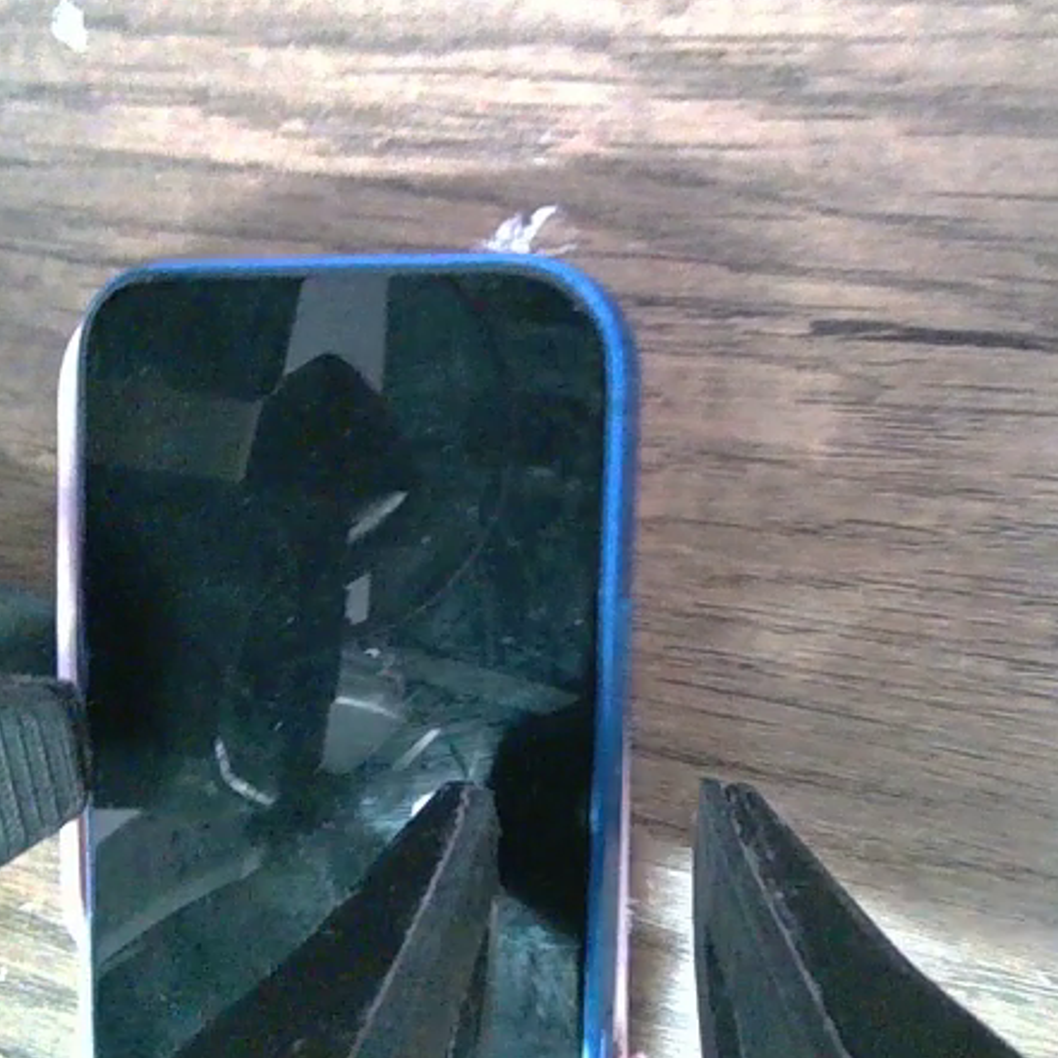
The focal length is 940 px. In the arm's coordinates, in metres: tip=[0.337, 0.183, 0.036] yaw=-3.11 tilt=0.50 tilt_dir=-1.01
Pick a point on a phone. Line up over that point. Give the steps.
Phone: pixel (348, 472)
Where the gripper would land: (601, 830)
Offset right in the image ≈ -0.027 m
Offset up in the image ≈ 0.038 m
Image right, in the arm's axes = (cos(yaw), sin(yaw)) = (cos(-3.11), sin(-3.11)) = (-1.000, -0.032)
Image up, in the arm's axes = (-sin(yaw), cos(yaw)) = (0.032, -1.000)
Move = offset right × image right + offset up × image up = -0.027 × (-1.000, -0.032) + 0.038 × (0.032, -1.000) = (0.028, -0.037) m
Target = tip + move = (0.337, 0.183) + (0.028, -0.037) = (0.365, 0.146) m
Length of the move = √(0.028² + (-0.037)²) = 0.046 m
Lined up before the move (within 0.02 m)? 0.046 ≥ 0.02, so no
